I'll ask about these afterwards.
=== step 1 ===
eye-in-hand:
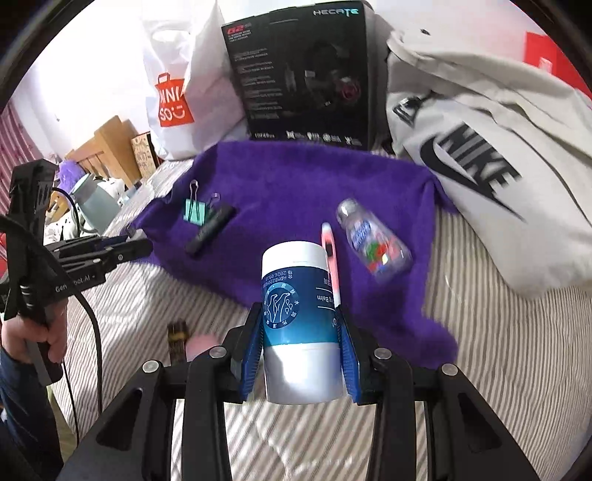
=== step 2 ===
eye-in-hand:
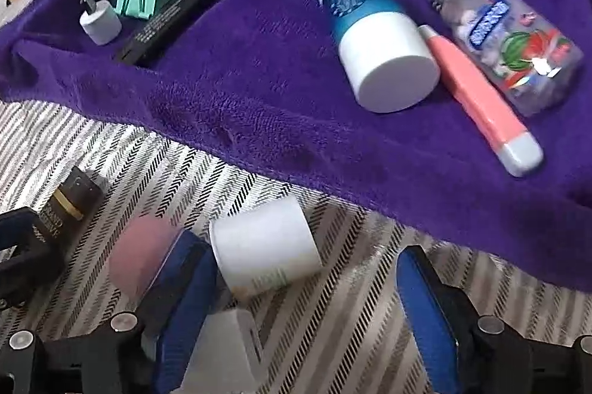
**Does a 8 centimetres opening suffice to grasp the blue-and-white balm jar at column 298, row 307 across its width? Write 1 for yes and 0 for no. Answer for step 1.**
1

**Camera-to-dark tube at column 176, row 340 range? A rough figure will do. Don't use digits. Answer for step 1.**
Eighteen centimetres.

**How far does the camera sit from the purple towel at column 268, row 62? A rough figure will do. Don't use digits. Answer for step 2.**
Eighteen centimetres.

